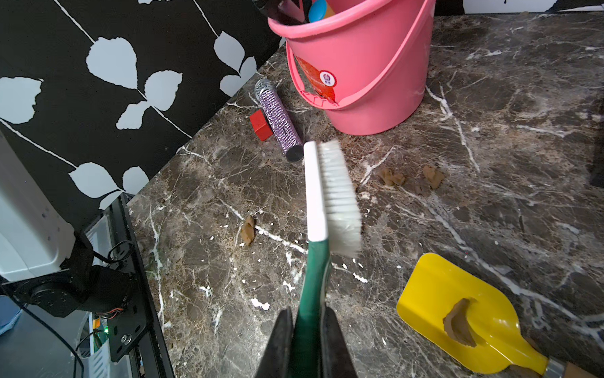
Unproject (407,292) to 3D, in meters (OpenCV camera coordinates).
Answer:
(0.104, 0.094, 0.223)

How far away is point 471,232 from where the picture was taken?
0.240 meters

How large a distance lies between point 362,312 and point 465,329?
0.298 feet

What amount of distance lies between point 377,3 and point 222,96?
0.572 metres

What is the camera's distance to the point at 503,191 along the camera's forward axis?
247 millimetres

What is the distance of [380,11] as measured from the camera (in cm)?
21.2

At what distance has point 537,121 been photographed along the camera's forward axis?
0.268 m

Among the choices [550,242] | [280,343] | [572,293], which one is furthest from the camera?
[550,242]

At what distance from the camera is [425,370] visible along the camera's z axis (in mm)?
203

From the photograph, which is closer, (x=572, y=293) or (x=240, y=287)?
(x=572, y=293)

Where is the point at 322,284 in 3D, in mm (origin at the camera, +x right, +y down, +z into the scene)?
(9, 38, 96)

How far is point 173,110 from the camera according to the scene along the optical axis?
0.608m

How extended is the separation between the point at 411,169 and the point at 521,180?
11.0 cm

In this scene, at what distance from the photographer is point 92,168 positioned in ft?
1.796

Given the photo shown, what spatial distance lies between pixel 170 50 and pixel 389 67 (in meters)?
0.560

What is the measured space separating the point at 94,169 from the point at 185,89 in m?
0.283

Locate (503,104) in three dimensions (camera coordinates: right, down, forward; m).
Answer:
(0.264, -0.103, 0.296)

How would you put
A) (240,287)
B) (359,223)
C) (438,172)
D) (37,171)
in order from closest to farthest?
1. (359,223)
2. (438,172)
3. (240,287)
4. (37,171)

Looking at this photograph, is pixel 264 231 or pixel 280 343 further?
pixel 264 231

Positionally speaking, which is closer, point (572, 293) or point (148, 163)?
point (572, 293)

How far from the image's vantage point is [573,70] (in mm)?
280

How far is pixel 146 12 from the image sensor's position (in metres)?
0.505
